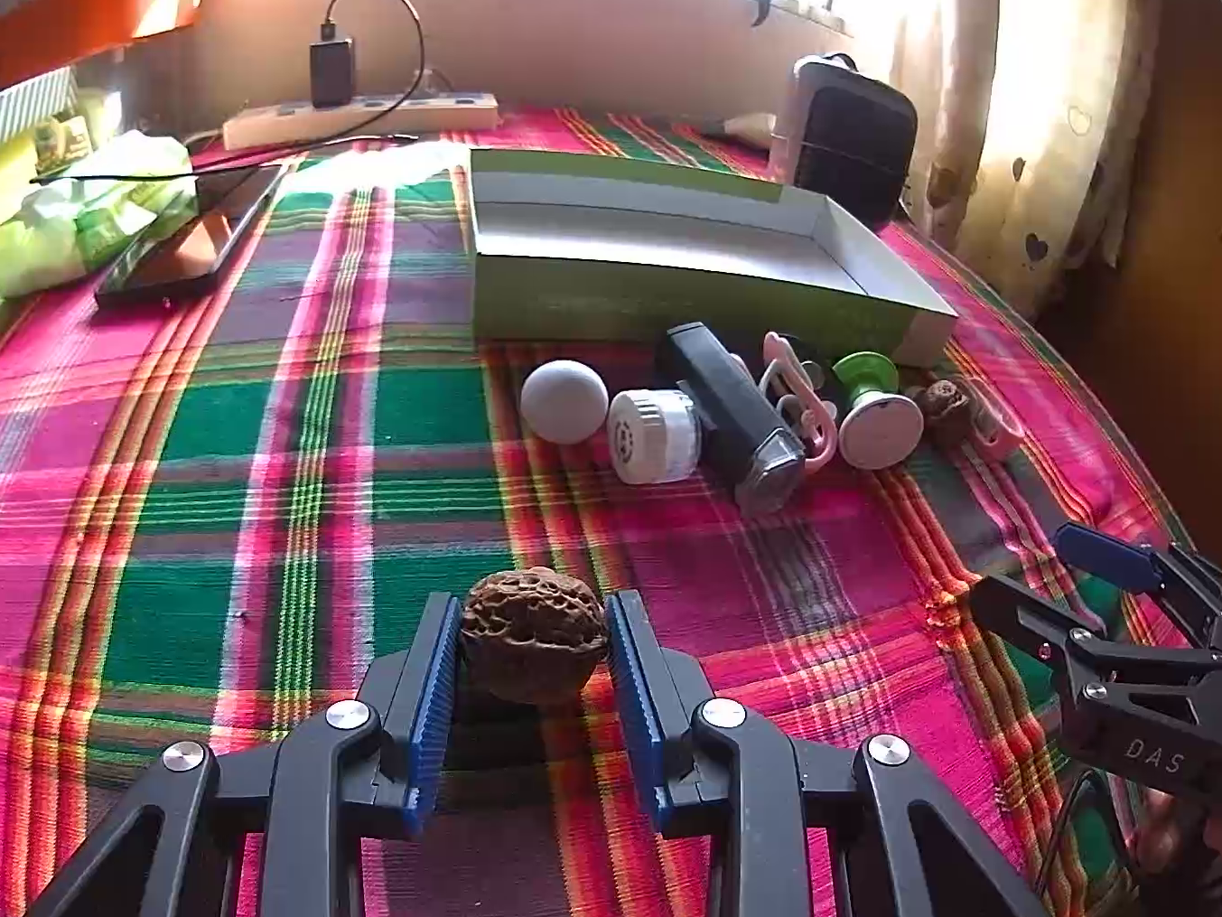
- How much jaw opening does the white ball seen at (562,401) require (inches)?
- Best guess: 1.1 in.
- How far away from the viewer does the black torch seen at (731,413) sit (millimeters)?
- It's 156 mm away.
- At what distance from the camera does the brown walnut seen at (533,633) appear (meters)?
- Around 0.102 m.
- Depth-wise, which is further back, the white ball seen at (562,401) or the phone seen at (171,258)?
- My answer is the phone.
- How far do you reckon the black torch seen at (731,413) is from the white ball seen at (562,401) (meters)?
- They're about 0.050 m apart.
